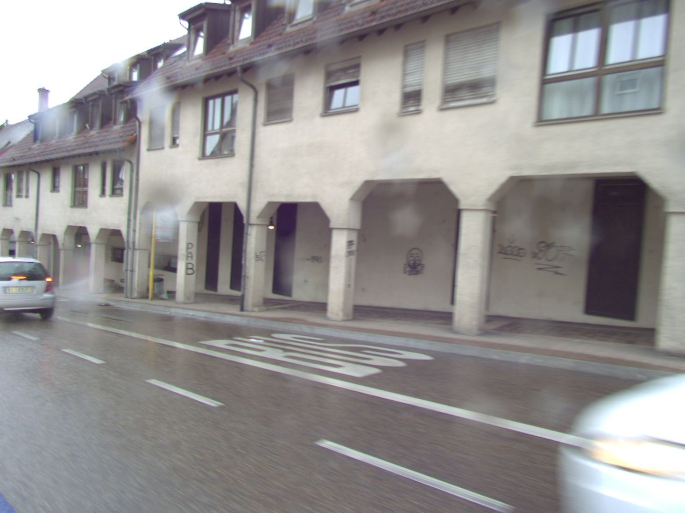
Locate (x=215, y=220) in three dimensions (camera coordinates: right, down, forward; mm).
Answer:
(-5363, -1489, 19692)

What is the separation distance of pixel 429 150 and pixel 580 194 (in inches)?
149

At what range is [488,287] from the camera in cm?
932

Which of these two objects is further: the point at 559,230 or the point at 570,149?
the point at 559,230

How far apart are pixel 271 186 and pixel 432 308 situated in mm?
5590

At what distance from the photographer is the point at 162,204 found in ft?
57.3

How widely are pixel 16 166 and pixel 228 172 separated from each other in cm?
1856

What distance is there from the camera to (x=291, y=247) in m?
16.7

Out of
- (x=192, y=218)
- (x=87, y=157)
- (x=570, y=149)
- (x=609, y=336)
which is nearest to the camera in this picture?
(x=570, y=149)

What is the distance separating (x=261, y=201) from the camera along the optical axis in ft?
43.4

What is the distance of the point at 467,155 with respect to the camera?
915cm

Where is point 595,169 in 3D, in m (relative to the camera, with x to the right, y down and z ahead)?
(4.21, -1.41, 7.70)

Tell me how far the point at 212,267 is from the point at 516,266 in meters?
12.9

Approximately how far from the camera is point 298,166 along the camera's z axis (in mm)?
12259

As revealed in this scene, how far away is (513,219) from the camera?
11.6 meters

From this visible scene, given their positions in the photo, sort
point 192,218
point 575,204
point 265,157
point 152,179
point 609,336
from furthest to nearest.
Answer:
1. point 152,179
2. point 192,218
3. point 265,157
4. point 575,204
5. point 609,336

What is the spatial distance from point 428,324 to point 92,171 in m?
17.2

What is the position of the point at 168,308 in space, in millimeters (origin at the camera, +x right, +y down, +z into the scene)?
(-5825, 1684, 15667)

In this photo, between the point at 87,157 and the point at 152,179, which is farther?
the point at 87,157

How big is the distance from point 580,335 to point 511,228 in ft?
10.9

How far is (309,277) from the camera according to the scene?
1609 cm

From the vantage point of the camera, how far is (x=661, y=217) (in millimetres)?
9620

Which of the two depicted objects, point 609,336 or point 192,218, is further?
point 192,218
